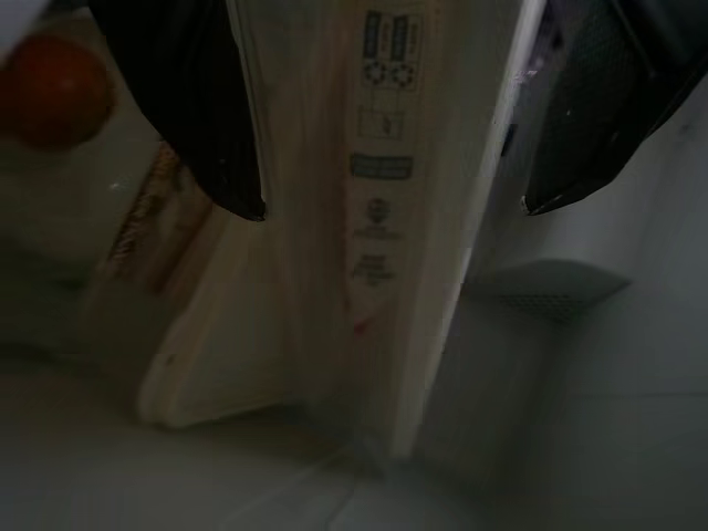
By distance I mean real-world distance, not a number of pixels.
Prompt: dist pixel column 188, row 102 to pixel column 559, row 199?
Response: 77 millimetres

Prompt: How far does pixel column 188, row 102 lie from the point of view of this shot?
Response: 72 millimetres

Prompt: From this vantage point, how far off is pixel column 559, row 199?
Response: 98 millimetres

Prompt: Distance of pixel column 628, row 53 from the lens?
Response: 70 millimetres

Prompt: am i right that pixel column 215, row 112 is further from camera than pixel column 383, row 64
True or false?
Response: false

